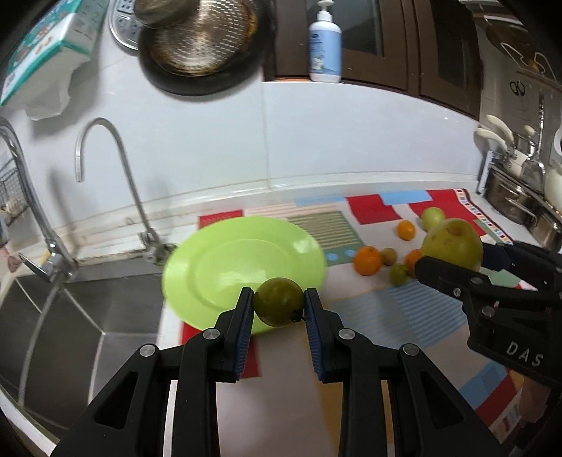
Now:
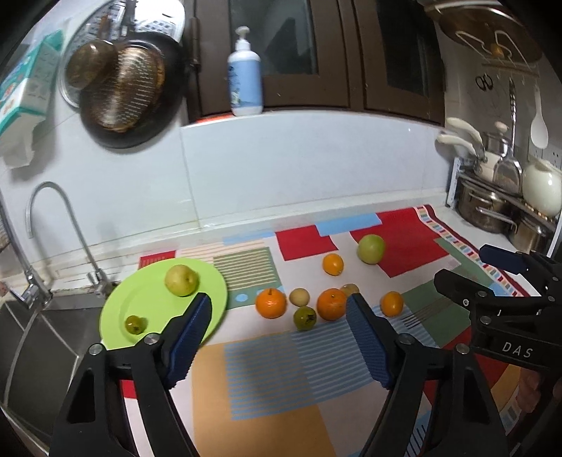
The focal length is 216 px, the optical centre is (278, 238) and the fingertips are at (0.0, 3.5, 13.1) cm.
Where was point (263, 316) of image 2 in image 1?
[360, 274]
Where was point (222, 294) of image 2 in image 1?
[319, 252]
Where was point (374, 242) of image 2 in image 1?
[437, 214]
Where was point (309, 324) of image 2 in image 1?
[404, 280]
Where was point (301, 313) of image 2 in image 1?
[399, 269]
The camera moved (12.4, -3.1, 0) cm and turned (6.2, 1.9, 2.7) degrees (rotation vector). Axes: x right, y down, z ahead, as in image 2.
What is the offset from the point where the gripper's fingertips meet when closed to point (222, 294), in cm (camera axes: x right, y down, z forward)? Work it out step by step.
Match in image 1: (319, 252)
Lens distortion: small
Without the rotation = (319, 252) rotated by (-6.2, -1.9, -2.7) degrees = (313, 274)
Shift in x = 313 - 222 = 91 px
Pixels from centre = 313 - 278 = 35 px
Depth = (focal length * move right - pixels from centre * move ahead) / shift = (216 * 12.4 - 35 * 0) / 91 = (2678.4 - 0) / 91 = 2678.4 / 91 = 29.4 cm
Right of the camera: about -8.0 cm
Down from the camera: about 8.0 cm
From the fingertips = (right, down, depth) - fingertips = (-8.0, 8.0, 29.4) - (0.0, 3.5, 13.1) = (-8.0, 4.5, 16.3) cm
Would closing now pinch that exact spot? no
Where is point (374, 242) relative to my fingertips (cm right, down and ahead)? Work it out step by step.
Match in image 1: (437, 214)
Lens distortion: too large to triangulate
Depth by eye: about 33.2 cm
Right of the camera: about 15.8 cm
Down from the camera: about 0.6 cm
From the fingertips = (right, down, depth) - fingertips = (15.8, 0.6, 33.2) - (0.0, 3.5, 13.1) = (15.8, -2.9, 20.1) cm
Would closing now pinch that exact spot? no
